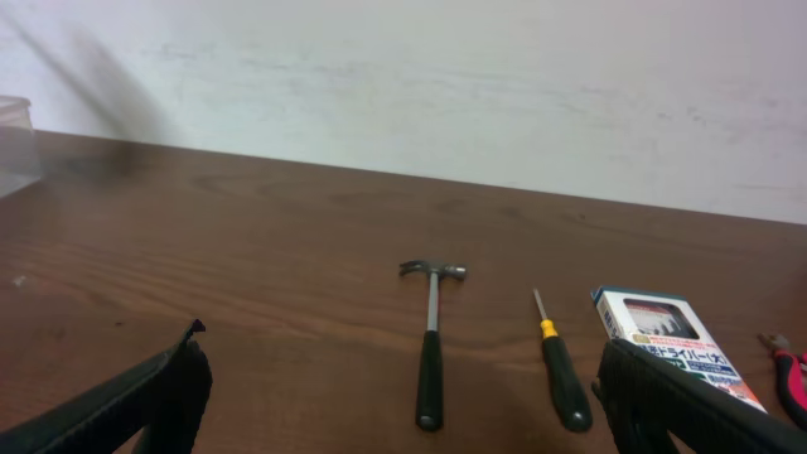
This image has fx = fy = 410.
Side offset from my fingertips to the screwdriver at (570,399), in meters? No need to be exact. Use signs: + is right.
+0.12
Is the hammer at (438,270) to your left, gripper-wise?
no
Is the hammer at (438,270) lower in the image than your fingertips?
no
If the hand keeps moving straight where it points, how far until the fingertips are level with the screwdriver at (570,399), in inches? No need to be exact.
5
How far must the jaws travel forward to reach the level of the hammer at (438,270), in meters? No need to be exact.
0.28
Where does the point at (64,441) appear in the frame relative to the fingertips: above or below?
below
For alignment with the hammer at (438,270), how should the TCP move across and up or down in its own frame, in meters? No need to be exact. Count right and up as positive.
[+0.04, -0.14]
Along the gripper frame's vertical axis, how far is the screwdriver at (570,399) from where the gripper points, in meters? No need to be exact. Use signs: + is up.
-0.15
